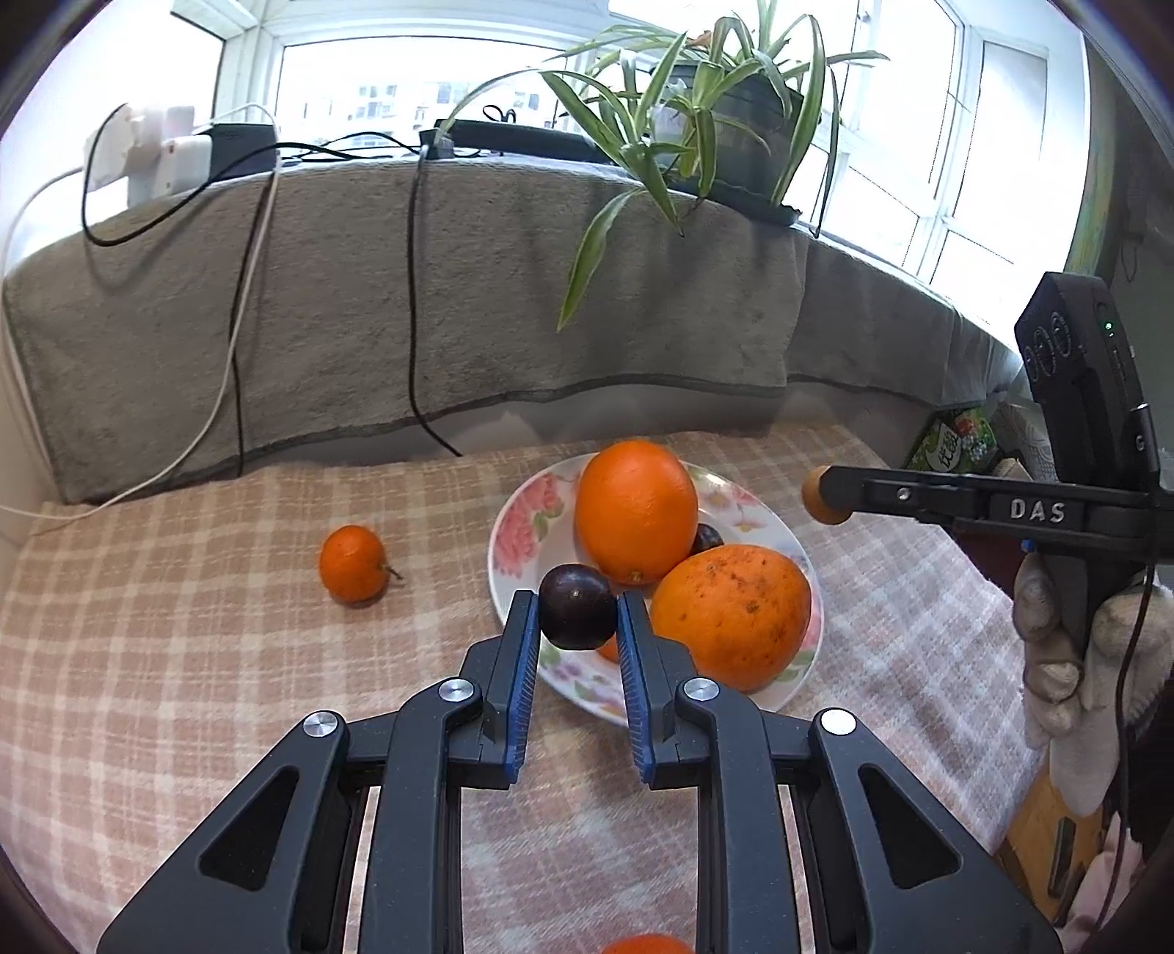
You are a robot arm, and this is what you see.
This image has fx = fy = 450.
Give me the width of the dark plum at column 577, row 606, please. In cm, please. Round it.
2
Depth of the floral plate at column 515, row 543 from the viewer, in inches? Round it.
9
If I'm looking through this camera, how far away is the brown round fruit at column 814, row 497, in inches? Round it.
7
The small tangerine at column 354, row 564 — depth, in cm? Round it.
19
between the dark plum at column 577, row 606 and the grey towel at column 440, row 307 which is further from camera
grey towel
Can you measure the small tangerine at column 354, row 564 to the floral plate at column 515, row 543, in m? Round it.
0.08
